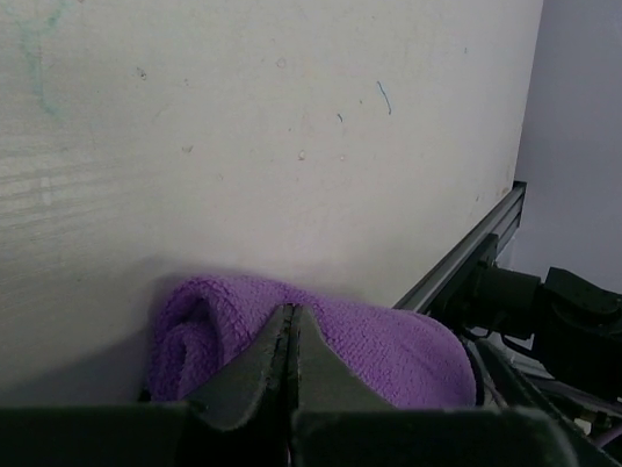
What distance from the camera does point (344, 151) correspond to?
0.660 ft

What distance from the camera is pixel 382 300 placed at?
0.28 m

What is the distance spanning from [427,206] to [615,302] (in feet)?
0.63

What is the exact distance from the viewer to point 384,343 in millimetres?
165

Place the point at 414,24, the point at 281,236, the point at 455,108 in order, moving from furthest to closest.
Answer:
the point at 455,108 → the point at 414,24 → the point at 281,236

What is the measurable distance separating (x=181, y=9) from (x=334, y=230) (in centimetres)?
11.7

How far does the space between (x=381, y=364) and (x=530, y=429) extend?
0.13 metres

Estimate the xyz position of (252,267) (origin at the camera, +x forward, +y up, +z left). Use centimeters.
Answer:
(16.2, -1.2, 2.1)

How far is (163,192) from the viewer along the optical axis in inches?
4.84

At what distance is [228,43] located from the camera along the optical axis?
0.13 meters

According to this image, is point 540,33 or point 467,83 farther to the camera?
point 540,33

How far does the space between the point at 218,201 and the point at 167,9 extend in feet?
0.18

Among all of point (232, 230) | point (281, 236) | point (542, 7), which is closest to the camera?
point (232, 230)

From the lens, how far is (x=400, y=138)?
0.25m

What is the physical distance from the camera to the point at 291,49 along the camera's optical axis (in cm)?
15.7

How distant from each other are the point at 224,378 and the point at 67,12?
3.19 inches

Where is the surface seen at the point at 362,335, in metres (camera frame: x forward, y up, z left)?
(0.158, -0.036, -0.018)

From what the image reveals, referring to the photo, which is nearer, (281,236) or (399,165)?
(281,236)

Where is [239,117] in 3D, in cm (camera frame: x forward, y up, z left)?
(14.2, 3.6, 2.2)

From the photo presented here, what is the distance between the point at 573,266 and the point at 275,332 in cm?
68.5

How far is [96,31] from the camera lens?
0.10m

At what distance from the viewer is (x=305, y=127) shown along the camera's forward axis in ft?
0.57
